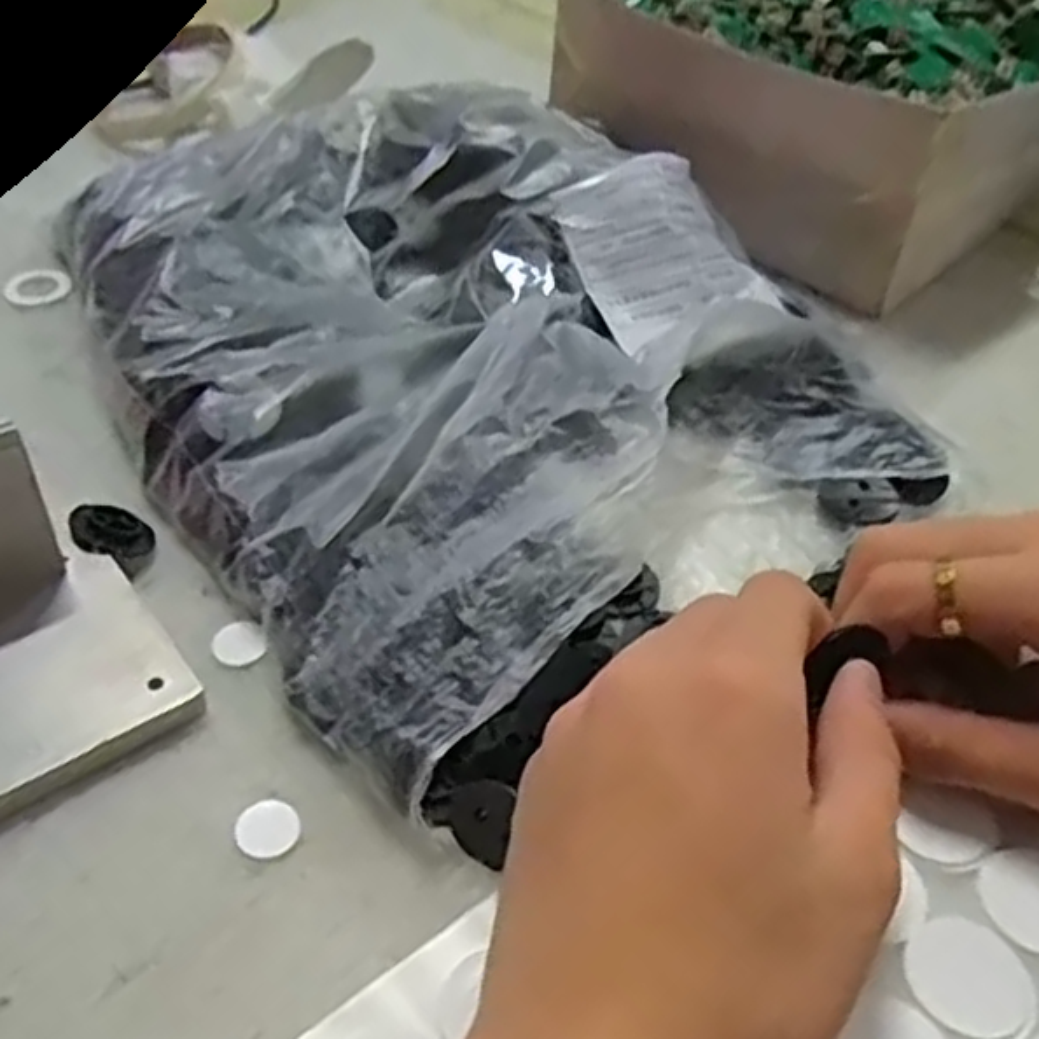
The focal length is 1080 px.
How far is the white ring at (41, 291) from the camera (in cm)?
44.9
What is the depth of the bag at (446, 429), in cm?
39.6
